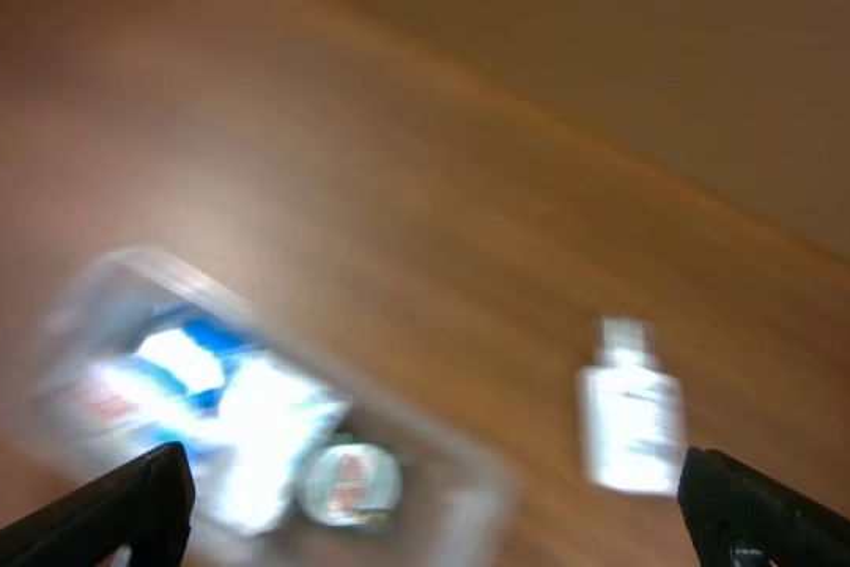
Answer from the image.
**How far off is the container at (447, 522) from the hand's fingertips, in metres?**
Estimated at 0.341 m.

